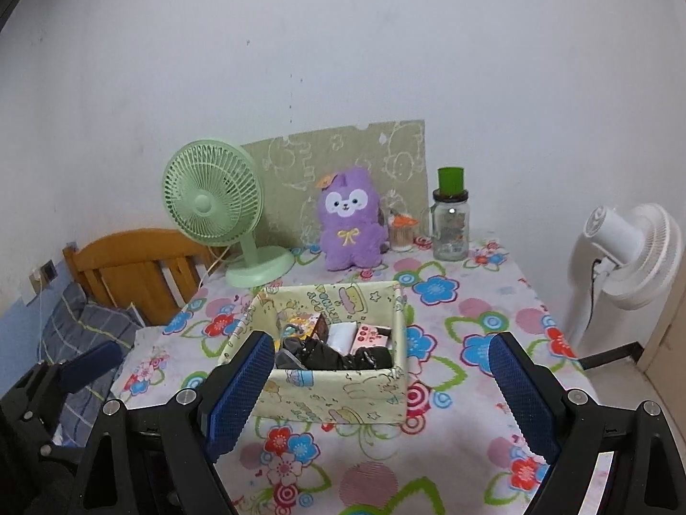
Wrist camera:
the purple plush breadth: 13 centimetres
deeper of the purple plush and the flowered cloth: the purple plush
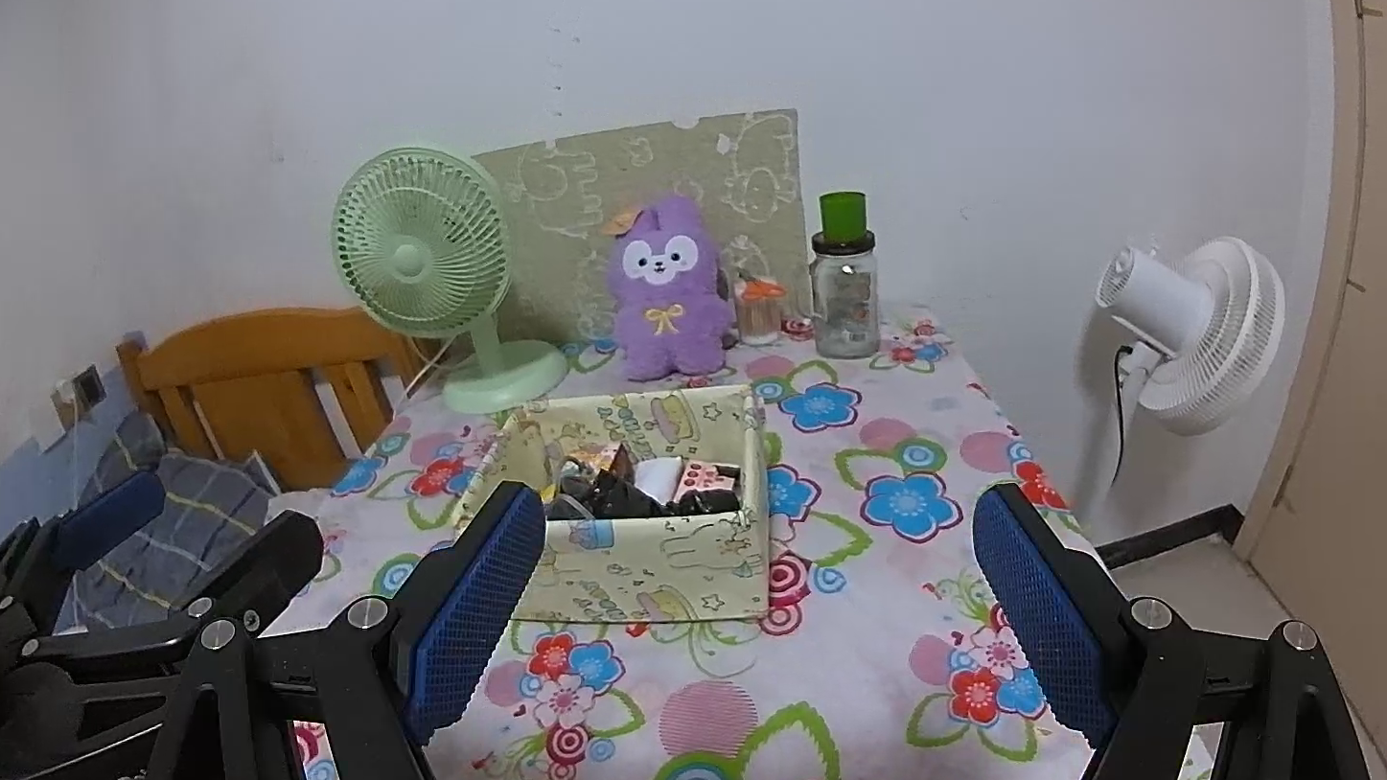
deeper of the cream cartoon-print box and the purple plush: the purple plush
